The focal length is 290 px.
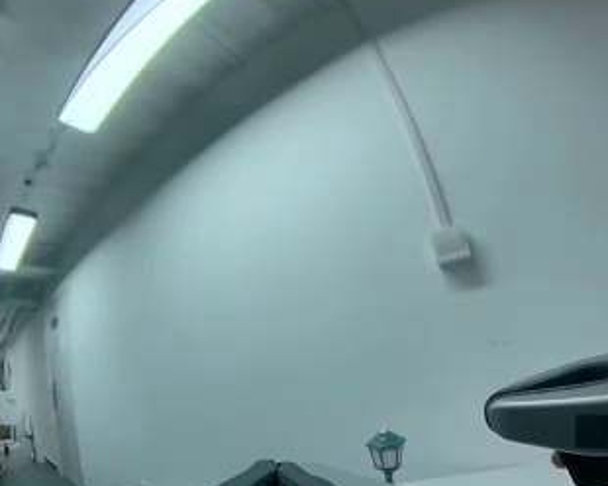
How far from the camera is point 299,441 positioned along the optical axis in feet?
2.786

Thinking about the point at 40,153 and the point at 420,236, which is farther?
the point at 40,153

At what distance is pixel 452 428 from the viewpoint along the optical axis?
64.8 cm

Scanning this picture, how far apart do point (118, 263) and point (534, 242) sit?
2.139 metres

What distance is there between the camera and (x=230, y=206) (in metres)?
1.284

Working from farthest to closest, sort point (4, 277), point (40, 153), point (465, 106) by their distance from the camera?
point (4, 277)
point (40, 153)
point (465, 106)

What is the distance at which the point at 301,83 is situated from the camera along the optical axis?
1235mm

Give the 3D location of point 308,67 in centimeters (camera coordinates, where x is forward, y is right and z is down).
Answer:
(123.6, 3.1, -74.7)

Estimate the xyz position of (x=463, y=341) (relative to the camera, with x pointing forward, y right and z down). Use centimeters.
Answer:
(70.5, 42.2, 23.9)

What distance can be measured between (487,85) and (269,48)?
1027 mm

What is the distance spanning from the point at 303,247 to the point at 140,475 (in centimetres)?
168.2

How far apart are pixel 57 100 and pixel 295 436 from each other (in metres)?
2.033

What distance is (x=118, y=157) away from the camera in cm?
189.0

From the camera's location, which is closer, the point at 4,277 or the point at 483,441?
the point at 483,441

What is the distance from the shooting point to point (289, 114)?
1.226m

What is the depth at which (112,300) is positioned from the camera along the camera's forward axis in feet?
5.753

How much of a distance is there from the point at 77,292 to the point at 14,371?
3735mm

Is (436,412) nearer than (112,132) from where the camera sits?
Yes

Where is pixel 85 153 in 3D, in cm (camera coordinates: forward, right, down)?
(173.7, -143.6, -67.8)

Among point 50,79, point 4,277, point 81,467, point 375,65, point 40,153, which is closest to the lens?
point 375,65

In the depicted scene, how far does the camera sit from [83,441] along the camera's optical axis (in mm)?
1757

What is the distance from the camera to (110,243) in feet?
6.317

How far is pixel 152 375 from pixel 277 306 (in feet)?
3.008
